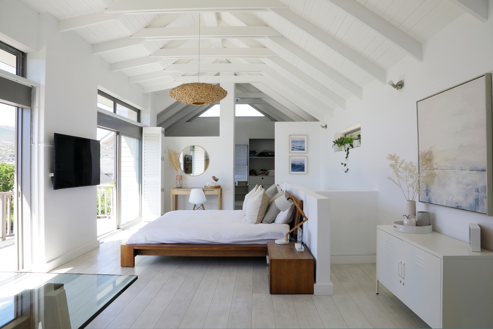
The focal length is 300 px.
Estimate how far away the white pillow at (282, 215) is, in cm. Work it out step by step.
Endpoints: (274, 221), (294, 210)
Physical span ≈ 28.4 cm
Apparent span = sqrt((294 - 274)^2 + (221 - 210)^2) = 23 px
Depth = focal length * physical span / apparent span = 300 * 28.4 / 23 = 370.4 cm
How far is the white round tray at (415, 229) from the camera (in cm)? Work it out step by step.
Endpoints: (393, 225), (432, 230)
Physical span ≈ 33.5 cm
Apparent span = sqrt((432 - 393)^2 + (230 - 225)^2) = 39 px
Depth = focal length * physical span / apparent span = 300 * 33.5 / 39 = 257.7 cm
